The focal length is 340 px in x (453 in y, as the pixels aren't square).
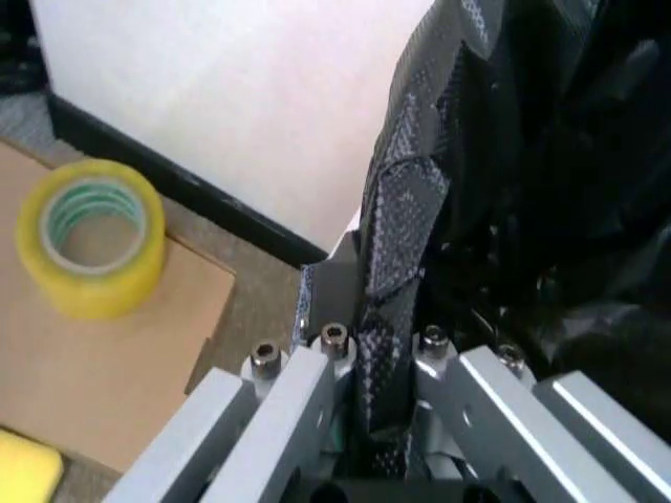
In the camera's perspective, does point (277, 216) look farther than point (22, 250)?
Yes

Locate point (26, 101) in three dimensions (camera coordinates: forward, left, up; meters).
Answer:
(0.447, 0.411, 0.157)

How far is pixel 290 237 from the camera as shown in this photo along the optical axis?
1.562 ft

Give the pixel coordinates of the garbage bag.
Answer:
[523,188]

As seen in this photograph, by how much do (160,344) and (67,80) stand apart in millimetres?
277

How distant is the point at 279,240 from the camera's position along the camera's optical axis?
0.481 m

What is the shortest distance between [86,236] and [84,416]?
0.139 metres

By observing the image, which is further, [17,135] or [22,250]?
[17,135]

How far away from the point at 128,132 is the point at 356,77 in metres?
0.309

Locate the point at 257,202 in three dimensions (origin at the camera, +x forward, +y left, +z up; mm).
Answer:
(457, 104, 55)

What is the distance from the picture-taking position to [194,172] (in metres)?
0.450

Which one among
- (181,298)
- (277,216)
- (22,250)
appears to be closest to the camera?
(22,250)

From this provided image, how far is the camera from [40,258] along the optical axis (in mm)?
302

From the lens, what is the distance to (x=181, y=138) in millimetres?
421

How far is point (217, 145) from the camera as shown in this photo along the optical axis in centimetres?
41.4

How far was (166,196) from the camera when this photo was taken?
0.474 metres

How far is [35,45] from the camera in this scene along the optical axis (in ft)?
1.472

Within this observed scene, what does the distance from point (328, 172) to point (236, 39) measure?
142mm
